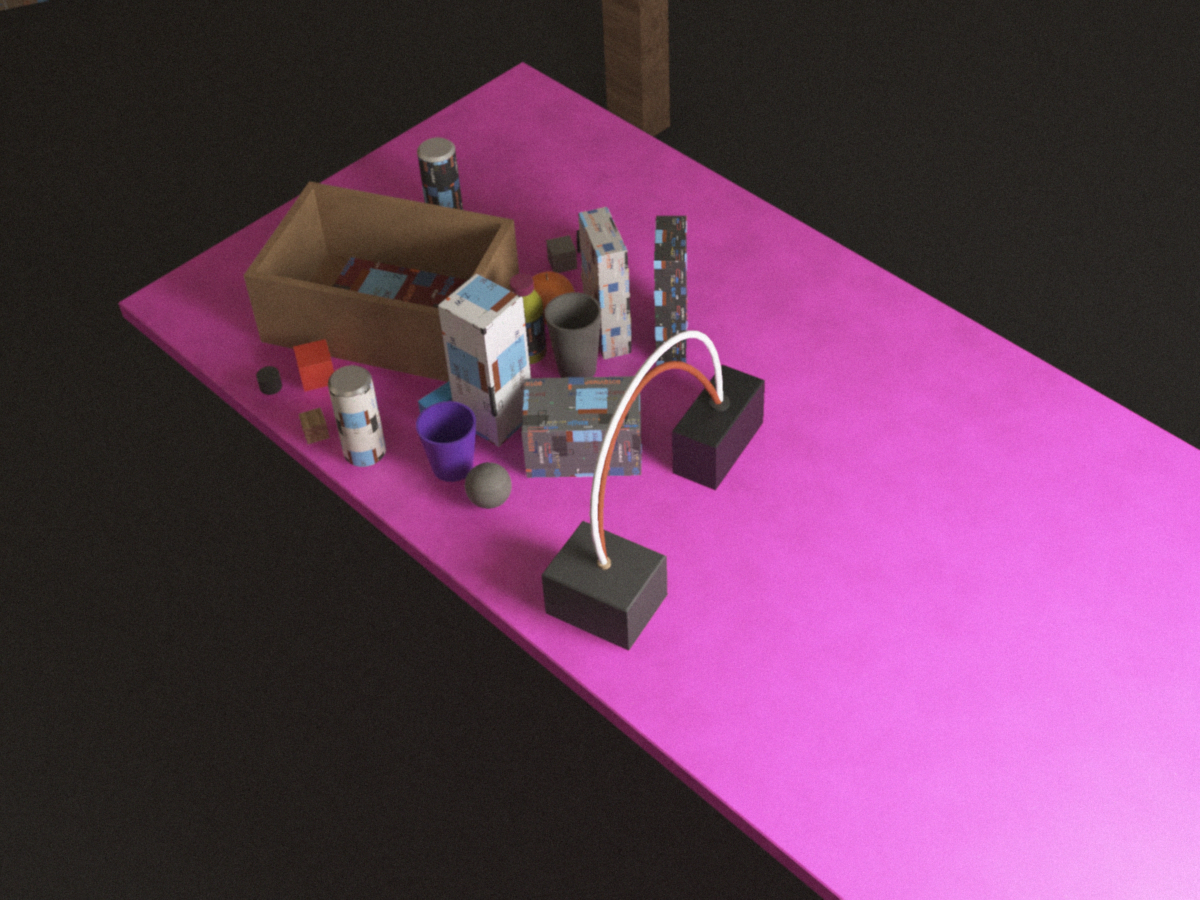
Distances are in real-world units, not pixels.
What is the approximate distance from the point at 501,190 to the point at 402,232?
0.22 meters

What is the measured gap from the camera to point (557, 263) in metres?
2.33

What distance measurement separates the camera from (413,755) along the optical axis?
2.78m

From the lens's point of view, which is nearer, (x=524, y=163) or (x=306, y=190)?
(x=306, y=190)

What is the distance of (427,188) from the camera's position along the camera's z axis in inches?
92.84

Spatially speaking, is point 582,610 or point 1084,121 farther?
point 1084,121

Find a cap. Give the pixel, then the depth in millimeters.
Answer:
[269,380], 2194 millimeters

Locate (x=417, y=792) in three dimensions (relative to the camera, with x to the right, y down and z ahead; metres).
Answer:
(-0.296, 0.555, 2.735)

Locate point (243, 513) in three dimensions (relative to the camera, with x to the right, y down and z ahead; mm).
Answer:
(-667, 119, 3155)

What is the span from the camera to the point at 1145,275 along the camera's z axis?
3.49 m

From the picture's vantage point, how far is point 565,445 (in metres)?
2.05

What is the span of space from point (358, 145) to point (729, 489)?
6.921 ft

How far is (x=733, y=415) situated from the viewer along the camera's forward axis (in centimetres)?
203.8

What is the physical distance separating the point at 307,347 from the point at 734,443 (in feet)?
1.90

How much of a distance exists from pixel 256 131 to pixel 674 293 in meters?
2.12

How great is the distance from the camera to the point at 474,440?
206.6 centimetres

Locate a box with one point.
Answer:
[670, 284]

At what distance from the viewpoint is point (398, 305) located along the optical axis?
2138 mm

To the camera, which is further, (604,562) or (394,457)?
(394,457)
